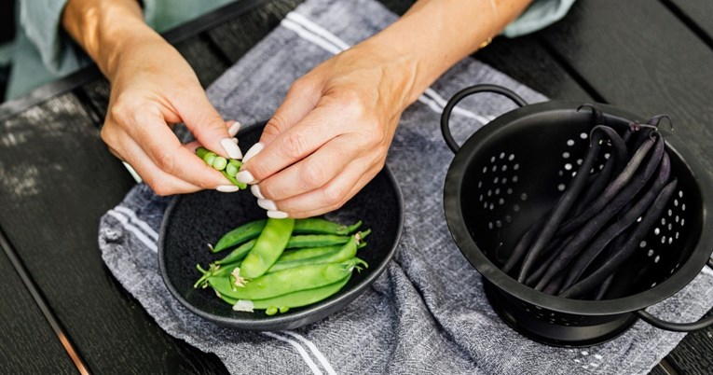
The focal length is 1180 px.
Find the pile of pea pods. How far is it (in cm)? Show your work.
Pixel: (282, 262)
Edge pixels: (197, 281), (364, 245)
Size in pixels = sqrt((364 - 197)^2 + (281 - 245)^2) = 171 px
Physical size ≈ 12.7 cm
Depth = focal length * physical size / size in pixels = 1180 * 12.7 / 171 = 87.6 cm
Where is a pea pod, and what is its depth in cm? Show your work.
Pixel: (286, 280)
Edge pixels: (215, 289), (364, 265)
Size in pixels = sqrt((364 - 215)^2 + (289 - 265)^2) = 151 px
Physical size ≈ 11.0 cm
Depth = focal length * physical size / size in pixels = 1180 * 11.0 / 151 = 86.0 cm
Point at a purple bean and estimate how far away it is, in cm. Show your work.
Pixel: (564, 203)
Edge pixels: (519, 280), (601, 127)
Size in pixels = sqrt((601 - 519)^2 + (280 - 127)^2) = 174 px
Physical size ≈ 12.3 cm
Depth = focal length * physical size / size in pixels = 1180 * 12.3 / 174 = 83.4 cm
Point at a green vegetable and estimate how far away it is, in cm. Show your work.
Pixel: (291, 298)
Edge pixels: (233, 309), (348, 282)
Size in pixels = sqrt((348 - 233)^2 + (309 - 282)^2) = 118 px
Physical size ≈ 8.6 cm
Depth = focal length * physical size / size in pixels = 1180 * 8.6 / 118 = 86.0 cm
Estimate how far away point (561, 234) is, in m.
0.84
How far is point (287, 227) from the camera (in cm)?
89.7
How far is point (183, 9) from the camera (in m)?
1.13
